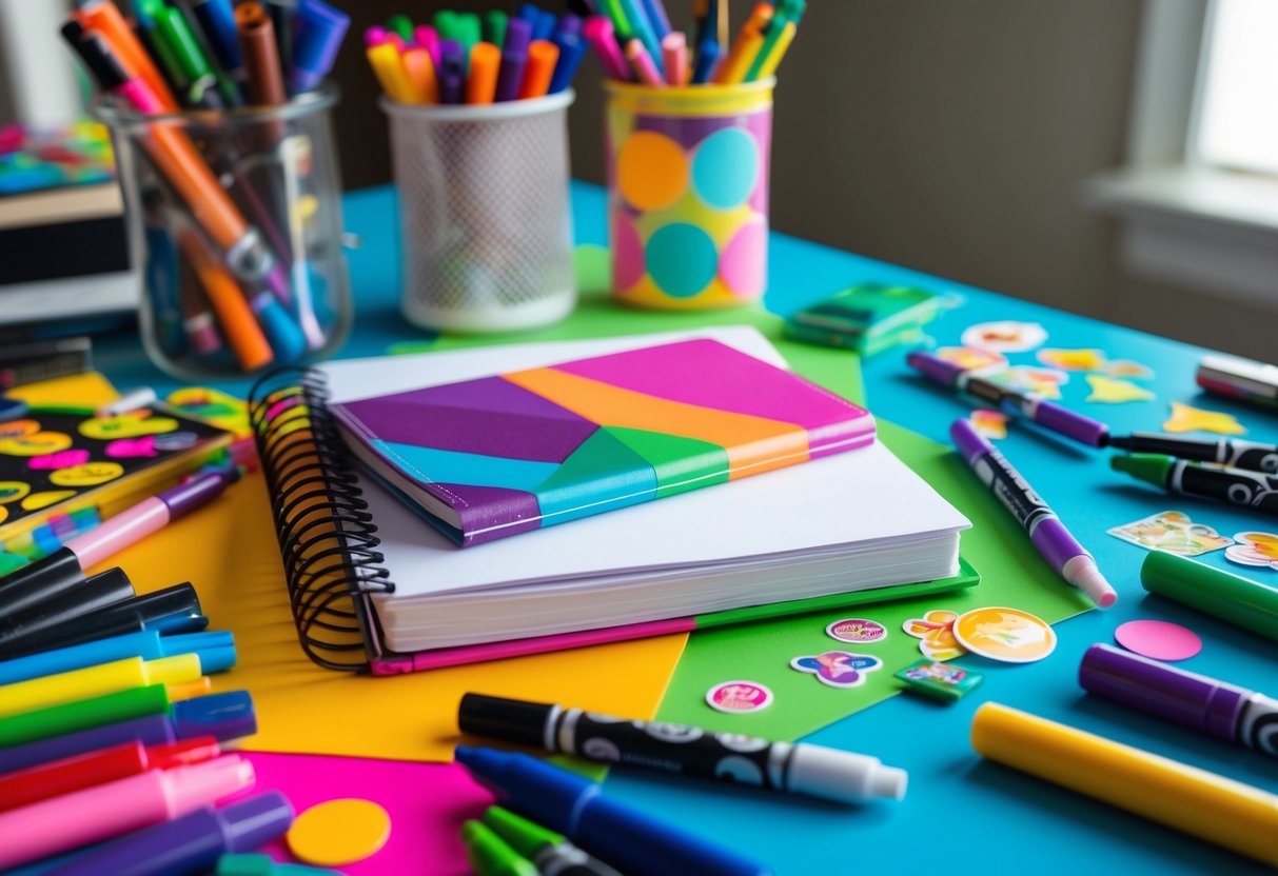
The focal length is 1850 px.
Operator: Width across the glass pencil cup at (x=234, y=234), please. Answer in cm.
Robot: About 9.9 centimetres.
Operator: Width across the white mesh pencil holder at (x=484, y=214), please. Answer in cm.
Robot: About 9.0 centimetres.
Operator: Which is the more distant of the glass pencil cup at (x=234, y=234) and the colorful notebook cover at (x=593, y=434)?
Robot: The glass pencil cup is farther.
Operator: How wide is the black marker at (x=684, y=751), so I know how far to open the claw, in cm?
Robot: 1.2 centimetres wide.
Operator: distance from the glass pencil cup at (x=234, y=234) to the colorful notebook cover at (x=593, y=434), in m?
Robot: Estimated: 0.188 metres.
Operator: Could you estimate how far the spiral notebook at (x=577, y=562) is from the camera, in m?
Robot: It's roughly 0.524 metres from the lens.
